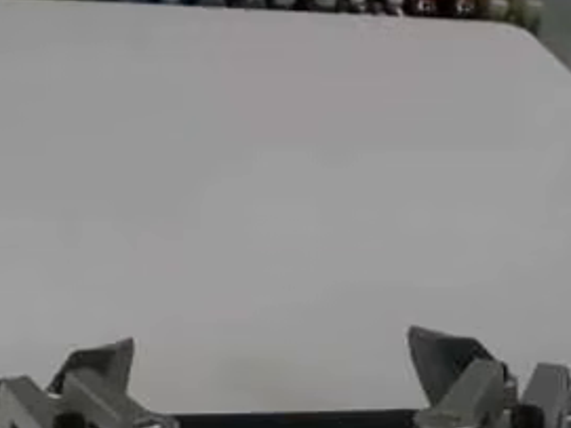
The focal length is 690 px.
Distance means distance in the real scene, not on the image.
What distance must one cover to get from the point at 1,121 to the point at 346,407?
27.9 centimetres

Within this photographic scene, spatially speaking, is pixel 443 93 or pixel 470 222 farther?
pixel 443 93

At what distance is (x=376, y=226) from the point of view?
361 millimetres

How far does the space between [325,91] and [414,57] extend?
0.351ft

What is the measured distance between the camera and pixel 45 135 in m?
0.40

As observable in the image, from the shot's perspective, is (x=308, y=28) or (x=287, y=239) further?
(x=308, y=28)

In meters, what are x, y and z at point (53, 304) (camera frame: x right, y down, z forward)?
(-0.098, 0.038, 0.288)

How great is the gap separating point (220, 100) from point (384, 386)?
0.828 feet

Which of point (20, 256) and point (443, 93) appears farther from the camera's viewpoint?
point (443, 93)

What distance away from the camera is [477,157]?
432mm

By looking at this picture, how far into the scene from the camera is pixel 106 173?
1.228 ft

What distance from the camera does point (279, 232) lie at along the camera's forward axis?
0.35 meters

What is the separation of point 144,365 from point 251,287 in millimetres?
65

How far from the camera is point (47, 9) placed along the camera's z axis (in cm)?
56.7

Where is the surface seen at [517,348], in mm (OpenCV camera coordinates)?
(98, 57, 297)

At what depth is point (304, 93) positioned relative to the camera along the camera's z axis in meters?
0.48

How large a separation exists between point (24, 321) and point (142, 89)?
22.5 centimetres

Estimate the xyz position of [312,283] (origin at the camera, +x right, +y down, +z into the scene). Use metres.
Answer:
(0.012, 0.031, 0.317)

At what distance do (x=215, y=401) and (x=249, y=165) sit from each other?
17.0 centimetres

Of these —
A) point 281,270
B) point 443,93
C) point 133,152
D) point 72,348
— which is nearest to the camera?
point 72,348

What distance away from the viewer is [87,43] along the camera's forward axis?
1.695ft

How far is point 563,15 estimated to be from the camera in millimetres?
1582

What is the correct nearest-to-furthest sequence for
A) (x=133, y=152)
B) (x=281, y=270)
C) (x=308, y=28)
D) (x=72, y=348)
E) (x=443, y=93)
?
(x=72, y=348) < (x=281, y=270) < (x=133, y=152) < (x=443, y=93) < (x=308, y=28)
